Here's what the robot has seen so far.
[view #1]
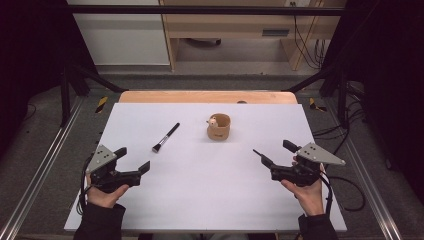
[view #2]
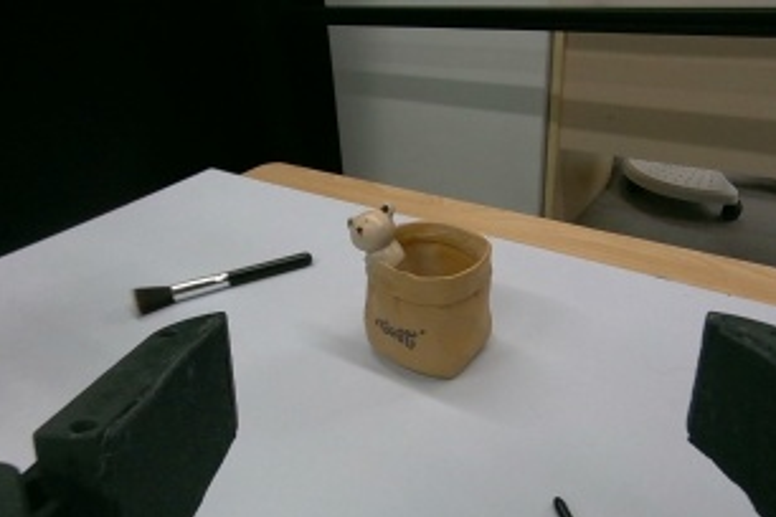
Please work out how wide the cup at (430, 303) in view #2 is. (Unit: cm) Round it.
8 centimeters
